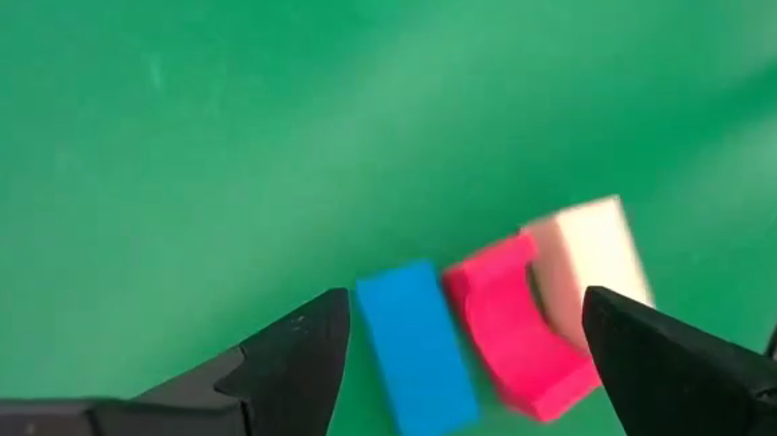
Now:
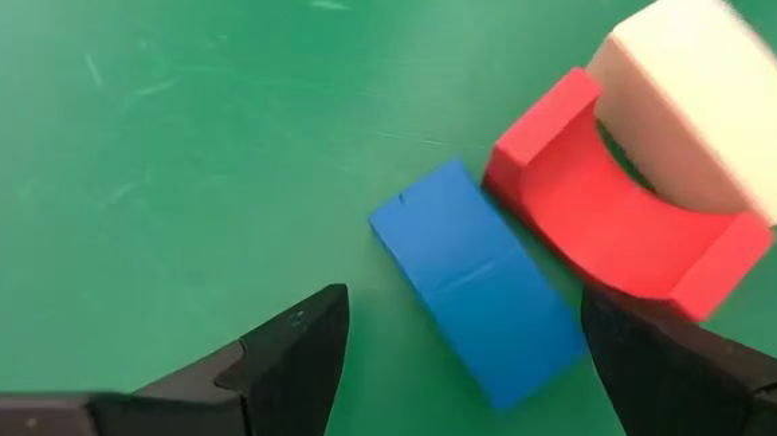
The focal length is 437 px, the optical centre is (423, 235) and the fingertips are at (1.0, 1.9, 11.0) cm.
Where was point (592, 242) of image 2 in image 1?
[501, 350]
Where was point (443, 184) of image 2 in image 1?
[416, 278]
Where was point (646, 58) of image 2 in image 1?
[570, 240]
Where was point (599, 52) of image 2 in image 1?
[542, 225]
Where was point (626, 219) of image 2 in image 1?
[524, 338]
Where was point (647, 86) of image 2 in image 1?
[566, 258]
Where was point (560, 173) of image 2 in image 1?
[496, 297]
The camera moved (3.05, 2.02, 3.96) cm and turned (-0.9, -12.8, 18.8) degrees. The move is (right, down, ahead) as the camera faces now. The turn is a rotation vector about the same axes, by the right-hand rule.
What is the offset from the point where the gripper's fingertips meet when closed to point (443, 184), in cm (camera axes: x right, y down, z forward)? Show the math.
In image 1: (416, 278)
Lens distortion: small
Without the rotation = (416, 278) rotated by (0.9, 12.8, -18.8) degrees = (527, 256)
Parallax in x = 527 − 443 = 84 px
Pixels from centre = 527 − 423 = 104 px
Depth = (focal length × move right − pixels from centre × move ahead) / parallax = (437 × 3.05 − 104 × 3.96) / 84 = (1332.85 − 411.84) / 84 = 921.01 / 84 = 11.0 cm
Right of the camera = (x − centre x) × depth / focal length = (443 − 423) × 11.0 / 437 = 0.5 cm
Down from the camera = (y − centre y) × depth / focal length = (184 − 235) × 11.0 / 437 = -1.3 cm
Offset = (right, down, depth) − fingertips = (0.5, -1.3, 11.0) − (1.0, 1.9, 11.0) = (-0.5, -3.2, 0.0) cm
If I closed now, would that point be between the fingertips? no
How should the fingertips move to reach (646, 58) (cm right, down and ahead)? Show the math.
In image 1: (570, 240)
Lens distortion: small
Without the rotation = (570, 240) rotated by (0.9, 12.8, -18.8) degrees = (680, 163)
Parallax in y = 163 − 58 = 105 px
Pixels from centre = 163 − 235 = -72 px
Depth = (focal length × move down − pixels from centre × move ahead) / parallax = (437 × 2.02 − (-72) × 3.96) / 105 = (882.74 − (-285.12)) / 105 = 1167.86 / 105 = 11.1 cm
Right of the camera = (x − centre x) × depth / focal length = (646 − 423) × 11.1 / 437 = 5.7 cm
Down from the camera = (y − centre y) × depth / focal length = (58 − 235) × 11.1 / 437 = -4.5 cm
Offset = (right, down, depth) − fingertips = (5.7, -4.5, 11.1) − (1.0, 1.9, 11.0) = (4.7, -6.4, 0.1) cm
If I closed now, would that point be between the fingertips? no
